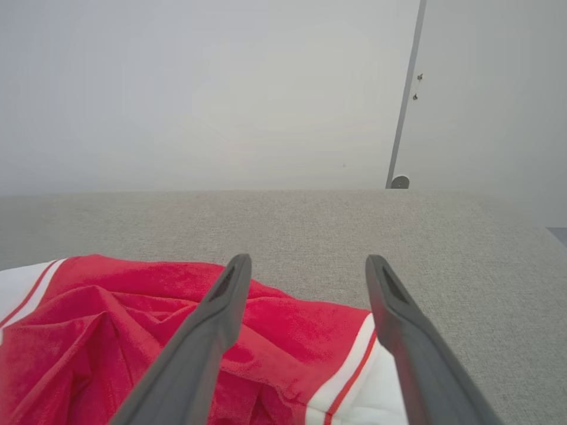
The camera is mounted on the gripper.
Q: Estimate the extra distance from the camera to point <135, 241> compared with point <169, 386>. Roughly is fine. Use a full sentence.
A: With point <169, 386> set to zero depth, point <135, 241> sits at 0.28 meters.
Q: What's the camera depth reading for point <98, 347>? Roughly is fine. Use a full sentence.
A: The range from the camera to point <98, 347> is 0.20 meters.
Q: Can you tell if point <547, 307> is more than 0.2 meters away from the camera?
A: yes
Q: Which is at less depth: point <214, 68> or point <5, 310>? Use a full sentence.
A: Of point <214, 68> and point <5, 310>, nearest the camera position is point <5, 310>.
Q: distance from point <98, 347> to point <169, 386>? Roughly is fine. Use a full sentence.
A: distance from point <98, 347> to point <169, 386> is roughly 0.18 meters
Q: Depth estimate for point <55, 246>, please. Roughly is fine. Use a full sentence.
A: Point <55, 246> lies at roughly 0.35 meters from the camera.
